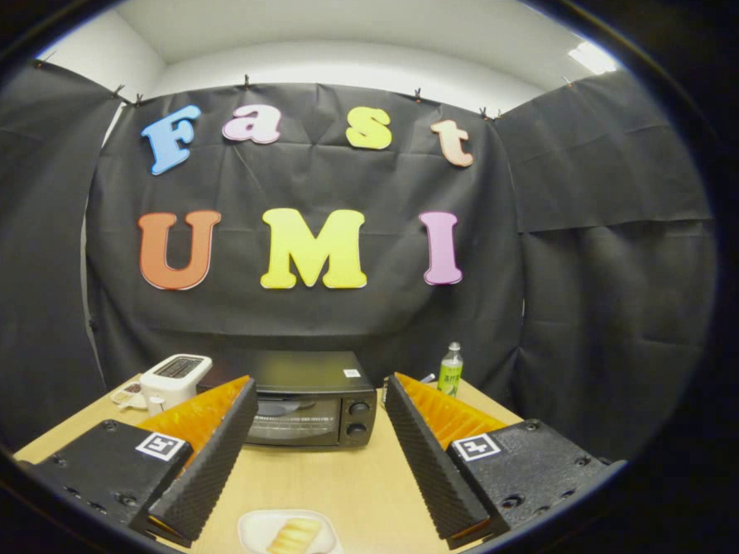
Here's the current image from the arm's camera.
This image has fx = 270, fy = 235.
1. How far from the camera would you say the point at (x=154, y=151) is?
Roughly 25.7 in from the viewpoint.
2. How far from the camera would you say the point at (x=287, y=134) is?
Roughly 33.4 in from the viewpoint.
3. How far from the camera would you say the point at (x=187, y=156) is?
Roughly 28.1 in from the viewpoint.
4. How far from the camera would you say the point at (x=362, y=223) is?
Roughly 36.3 in from the viewpoint.
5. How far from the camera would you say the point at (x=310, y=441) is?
Roughly 16.9 in from the viewpoint.
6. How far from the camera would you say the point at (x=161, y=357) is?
Roughly 25.6 in from the viewpoint.
